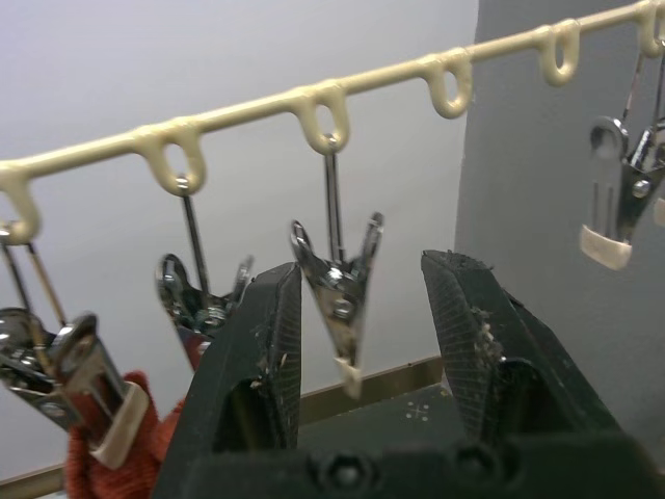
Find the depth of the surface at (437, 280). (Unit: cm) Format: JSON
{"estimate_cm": 9.4}

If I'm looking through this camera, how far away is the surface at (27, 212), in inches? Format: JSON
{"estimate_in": 4.7}

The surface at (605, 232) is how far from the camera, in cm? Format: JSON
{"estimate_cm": 17.6}

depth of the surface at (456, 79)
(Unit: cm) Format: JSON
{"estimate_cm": 13.1}

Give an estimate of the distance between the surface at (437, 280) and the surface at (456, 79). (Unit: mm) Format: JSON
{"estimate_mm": 73}

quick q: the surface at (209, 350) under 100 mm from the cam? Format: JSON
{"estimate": true}

